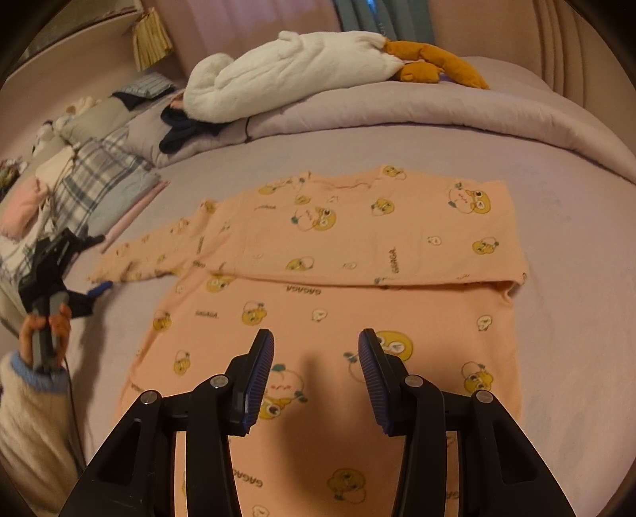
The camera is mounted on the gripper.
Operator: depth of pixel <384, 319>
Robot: 163 millimeters.
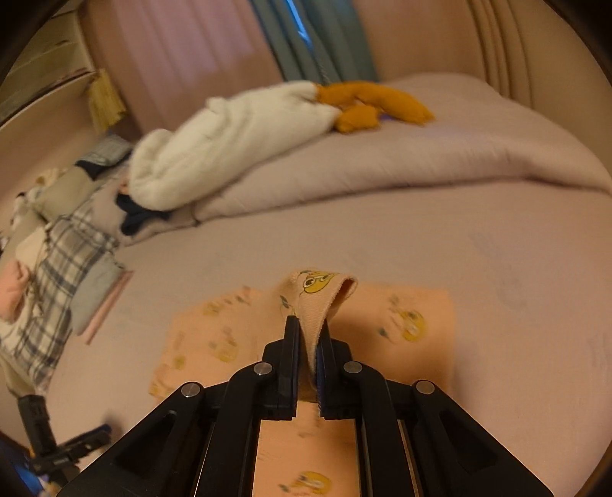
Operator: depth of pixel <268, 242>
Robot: 374 millimeters.
